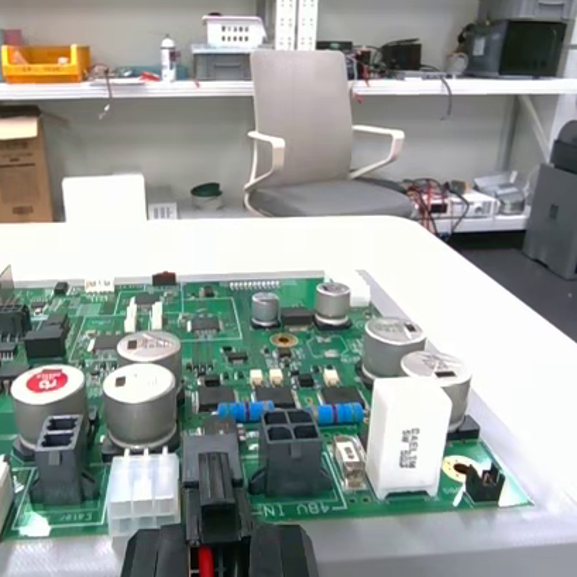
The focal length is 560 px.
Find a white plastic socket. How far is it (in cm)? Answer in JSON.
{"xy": [143, 494], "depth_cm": 11.2}
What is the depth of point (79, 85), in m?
2.216
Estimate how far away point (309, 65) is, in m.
2.064
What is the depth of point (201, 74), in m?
2.367
